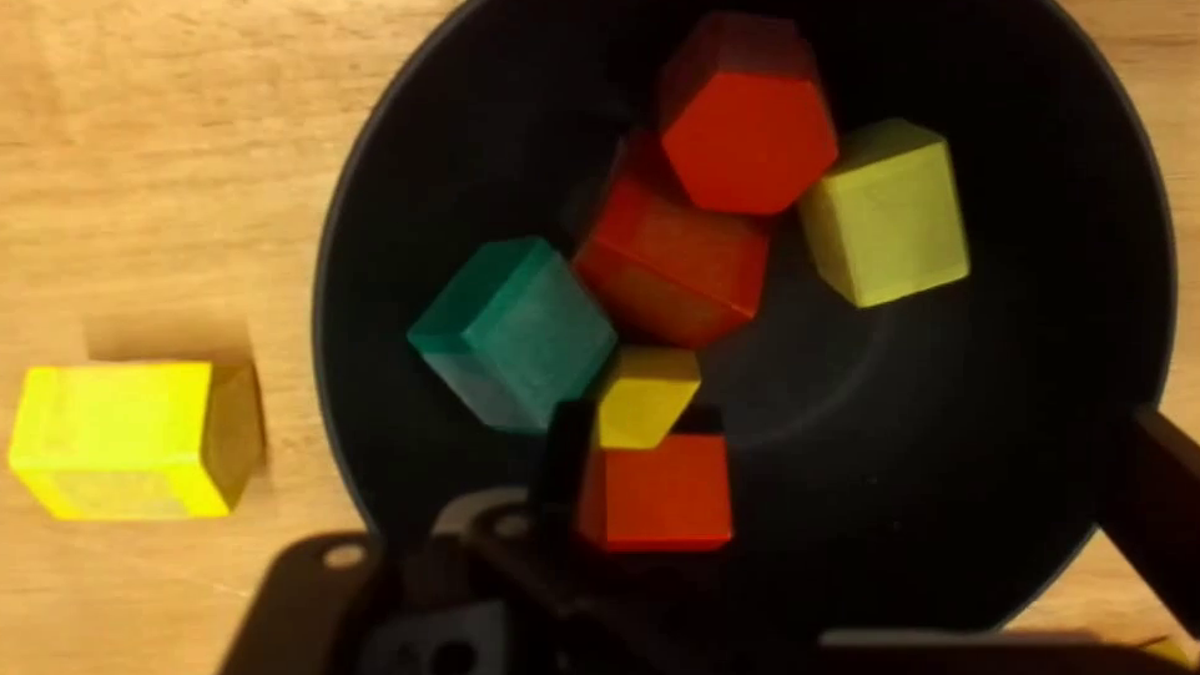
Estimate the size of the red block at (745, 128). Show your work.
True size ≈ 4.3 cm
Edge pixels: (714, 14), (769, 214)
Apparent size = √((769 - 714)² + (214 - 14)²) = 207 px
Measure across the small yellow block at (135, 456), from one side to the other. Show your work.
True size ≈ 3.8 cm
Edge pixels: (133, 364), (137, 518)
Apparent size = √((137 - 133)² + (518 - 364)²) = 154 px
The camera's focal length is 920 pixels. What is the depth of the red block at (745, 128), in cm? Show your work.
Depth = focal length · true size / apparent size = 920 · 4.3 / 207 = 19.1 cm
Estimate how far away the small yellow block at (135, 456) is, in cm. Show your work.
Depth = focal length · true size / apparent size = 920 · 3.8 / 154 = 22.7 cm
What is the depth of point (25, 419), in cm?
20.6
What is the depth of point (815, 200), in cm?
20.6
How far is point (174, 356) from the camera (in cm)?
23.7
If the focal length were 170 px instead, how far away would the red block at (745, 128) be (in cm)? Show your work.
Depth = focal length · true size / apparent size = 170 · 4.3 / 207 = 3.5 cm
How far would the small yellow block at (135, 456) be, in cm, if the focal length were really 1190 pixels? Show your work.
Depth = focal length · true size / apparent size = 1190 · 3.8 / 154 = 29.4 cm
